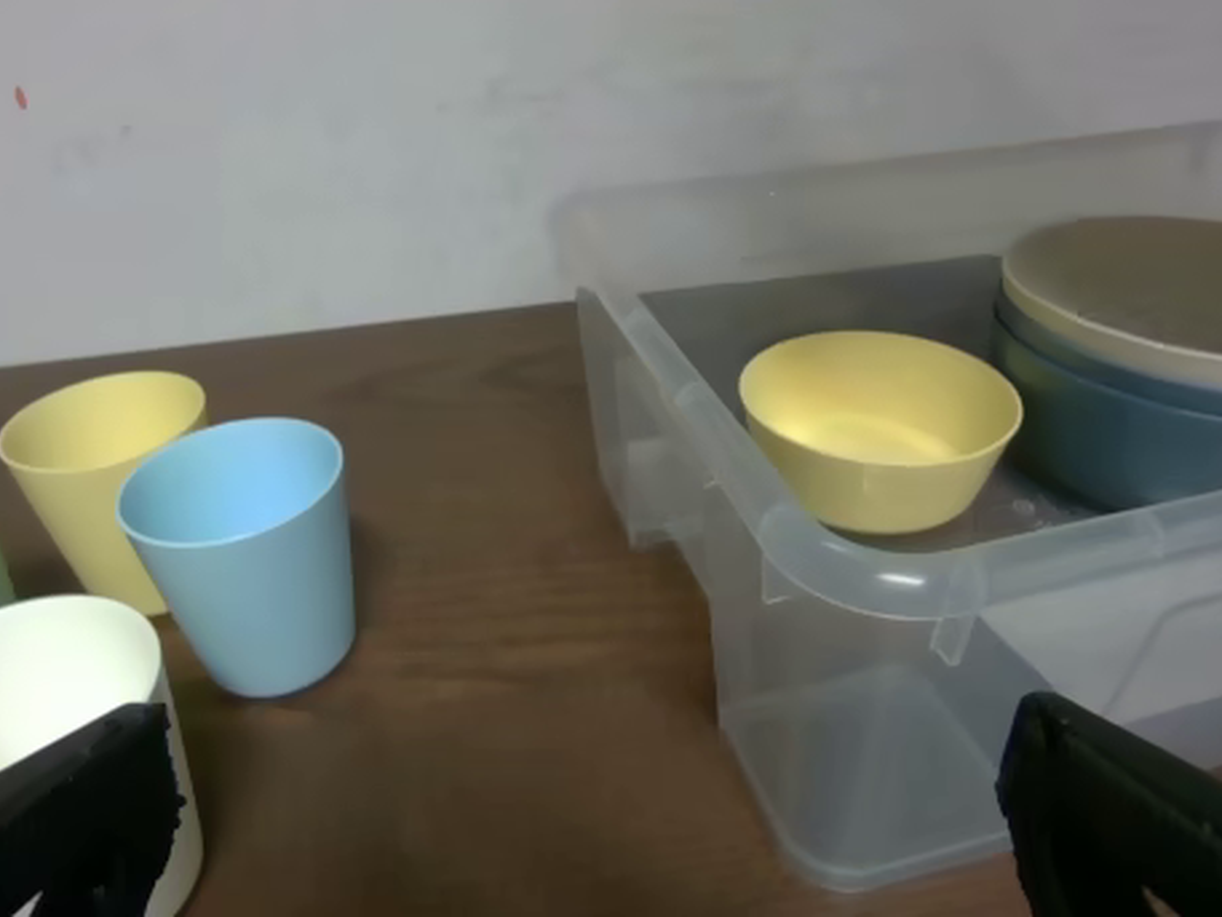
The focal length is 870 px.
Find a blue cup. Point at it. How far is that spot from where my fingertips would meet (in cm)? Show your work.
Where the fingertips would meet: at (561, 745), depth ≈ 9.5 cm
Blue cup: at (244, 557), depth ≈ 27.8 cm
Forward = object depth − fingertip depth = 27.8 − 9.5 = 18.3 cm
Right of the fingertips ≈ -10.3 cm
Down from the fingertips ≈ 0.5 cm
Distance = √(forward² + right² + down²) = √(18.3² + (-10.3)² + 0.5²) = 21.0 cm
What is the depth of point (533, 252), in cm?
60.0
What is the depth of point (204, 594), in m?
0.28
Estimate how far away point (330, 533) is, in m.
0.30
